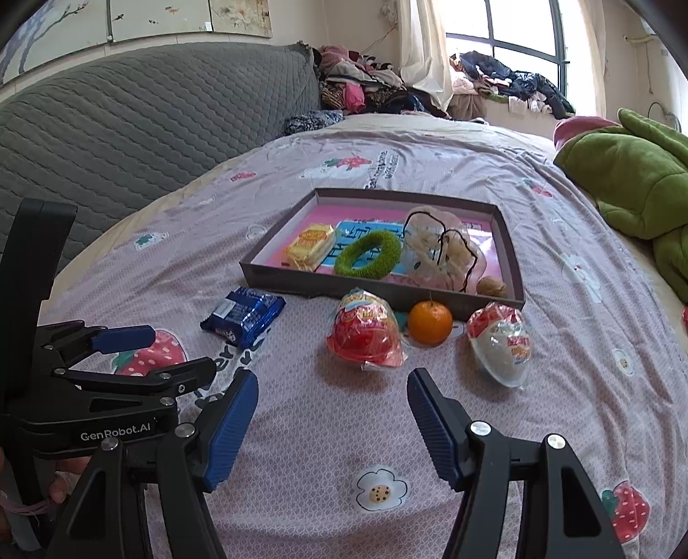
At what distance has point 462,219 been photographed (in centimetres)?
38.6

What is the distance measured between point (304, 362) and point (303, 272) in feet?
0.305

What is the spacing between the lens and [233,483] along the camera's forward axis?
139 mm

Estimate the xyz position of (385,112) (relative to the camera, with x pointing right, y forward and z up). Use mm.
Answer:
(291, 1640, 1139)

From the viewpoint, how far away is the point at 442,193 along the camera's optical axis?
1.557 ft

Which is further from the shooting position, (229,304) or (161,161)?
(161,161)

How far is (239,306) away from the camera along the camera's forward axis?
0.831ft

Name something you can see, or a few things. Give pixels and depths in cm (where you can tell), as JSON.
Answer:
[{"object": "tray", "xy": [382, 292]}, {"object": "white egg", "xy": [503, 341], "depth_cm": 16.7}, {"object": "red egg", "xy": [366, 330], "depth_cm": 17.7}, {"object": "orange", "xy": [430, 323], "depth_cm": 21.6}, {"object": "blue packet", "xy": [243, 317], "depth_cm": 23.8}]

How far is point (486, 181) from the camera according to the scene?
0.506 m

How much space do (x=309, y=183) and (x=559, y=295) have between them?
1.566ft

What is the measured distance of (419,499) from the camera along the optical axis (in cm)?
12.3

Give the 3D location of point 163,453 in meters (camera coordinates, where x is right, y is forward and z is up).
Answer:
(-0.052, 0.055, -0.049)

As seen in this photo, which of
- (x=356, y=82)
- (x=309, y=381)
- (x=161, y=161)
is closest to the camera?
(x=309, y=381)

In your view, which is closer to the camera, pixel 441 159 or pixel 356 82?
pixel 441 159

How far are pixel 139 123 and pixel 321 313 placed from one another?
0.826m

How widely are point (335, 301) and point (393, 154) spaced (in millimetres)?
533

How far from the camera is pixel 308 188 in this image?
52.2 cm

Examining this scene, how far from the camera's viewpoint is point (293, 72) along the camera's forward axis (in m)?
1.255
